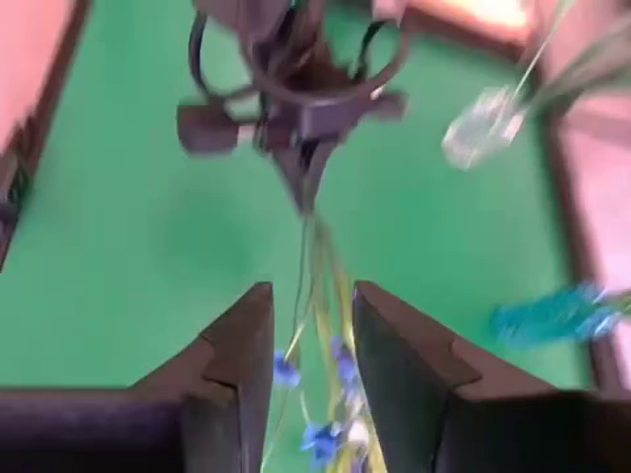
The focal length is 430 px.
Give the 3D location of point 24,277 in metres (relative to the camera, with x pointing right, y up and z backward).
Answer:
(-0.276, -0.039, -0.377)

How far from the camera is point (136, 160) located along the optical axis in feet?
1.509

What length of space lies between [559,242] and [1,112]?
0.758 metres

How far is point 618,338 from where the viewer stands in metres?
0.632

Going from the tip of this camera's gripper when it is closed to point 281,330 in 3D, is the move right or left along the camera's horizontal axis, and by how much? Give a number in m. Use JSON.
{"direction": "left", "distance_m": 0.036}

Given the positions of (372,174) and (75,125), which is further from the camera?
(372,174)

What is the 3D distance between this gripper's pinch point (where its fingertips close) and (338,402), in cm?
37.9

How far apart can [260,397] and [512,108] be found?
636 millimetres

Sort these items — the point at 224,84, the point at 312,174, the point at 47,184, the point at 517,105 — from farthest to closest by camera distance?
the point at 517,105, the point at 224,84, the point at 47,184, the point at 312,174

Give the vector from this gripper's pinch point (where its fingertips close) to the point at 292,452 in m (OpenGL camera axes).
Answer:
(-0.023, -0.195, -0.309)

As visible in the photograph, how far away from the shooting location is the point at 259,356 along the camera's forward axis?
2.86 inches

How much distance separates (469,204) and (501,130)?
4.40 inches

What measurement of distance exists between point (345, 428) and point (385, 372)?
1.277 feet

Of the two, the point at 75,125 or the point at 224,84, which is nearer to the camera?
the point at 75,125

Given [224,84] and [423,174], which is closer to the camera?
[224,84]

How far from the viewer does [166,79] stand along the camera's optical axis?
1.678 ft

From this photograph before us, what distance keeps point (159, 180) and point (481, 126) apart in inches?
18.21

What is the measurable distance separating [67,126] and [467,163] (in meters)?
0.537

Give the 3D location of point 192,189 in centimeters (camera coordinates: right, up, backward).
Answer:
(-14.0, 5.3, -47.4)

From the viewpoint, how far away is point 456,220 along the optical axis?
1.998 ft

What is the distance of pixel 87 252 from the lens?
1.333 ft

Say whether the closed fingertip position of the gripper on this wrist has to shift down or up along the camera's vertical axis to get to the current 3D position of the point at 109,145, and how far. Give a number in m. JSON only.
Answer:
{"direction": "up", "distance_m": 0.120}

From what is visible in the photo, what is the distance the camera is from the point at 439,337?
0.077 m

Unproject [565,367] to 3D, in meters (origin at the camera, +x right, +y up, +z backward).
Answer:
(0.327, -0.172, -0.592)

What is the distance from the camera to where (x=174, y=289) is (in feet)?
1.404

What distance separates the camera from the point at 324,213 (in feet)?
1.742

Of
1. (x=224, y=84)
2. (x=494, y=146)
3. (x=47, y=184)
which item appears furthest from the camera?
(x=494, y=146)
